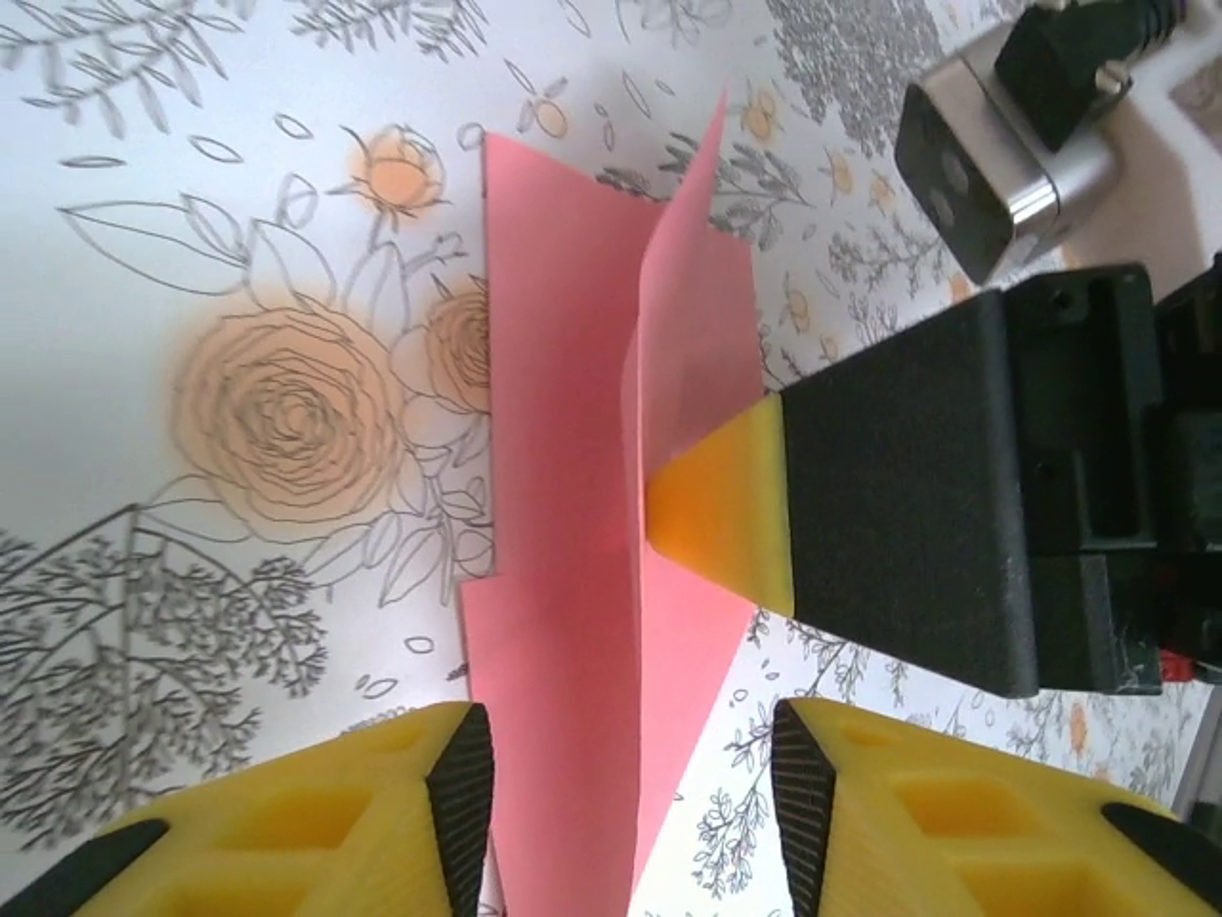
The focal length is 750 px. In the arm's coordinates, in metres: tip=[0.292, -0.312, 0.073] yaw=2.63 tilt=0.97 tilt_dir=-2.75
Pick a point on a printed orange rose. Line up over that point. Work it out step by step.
Printed orange rose: pixel (291, 396)
Going straight down, the gripper lands at: (420, 708)
Error right in the picture: about -0.029 m
Error up in the picture: about 0.053 m
Picture right, in the arm's axes = (cos(yaw), sin(yaw)) = (cos(2.63), sin(2.63)) = (-0.872, 0.490)
Picture up, in the arm's axes = (-sin(yaw), cos(yaw)) = (-0.490, -0.872)
Move = error right * picture right + error up * picture up = -0.029 * (-0.872, 0.490) + 0.053 * (-0.490, -0.872) = (-0.001, -0.060) m
Goal = tip + move = (0.292, -0.312) + (-0.001, -0.060) = (0.291, -0.372) m
Distance to move = sqrt((-0.001)^2 + (-0.060)^2) = 0.060 m
Lined up before the move (within 0.02 m)? 0.060 >= 0.02, so no
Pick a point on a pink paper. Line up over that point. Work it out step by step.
Pink paper: pixel (625, 352)
Going straight down, the gripper lands at: (420, 708)
Error right in the picture: about 0.048 m
Error up in the picture: about 0.081 m
Picture right, in the arm's axes = (cos(yaw), sin(yaw)) = (cos(2.63), sin(2.63)) = (-0.872, 0.490)
Picture up, in the arm's axes = (-sin(yaw), cos(yaw)) = (-0.490, -0.872)
Move = error right * picture right + error up * picture up = 0.048 * (-0.872, 0.490) + 0.081 * (-0.490, -0.872) = (-0.082, -0.047) m
Goal = tip + move = (0.292, -0.312) + (-0.082, -0.047) = (0.210, -0.359) m
Distance to move = sqrt((-0.082)^2 + (-0.047)^2) = 0.095 m
Lined up before the move (within 0.02 m)? 0.095 >= 0.02, so no
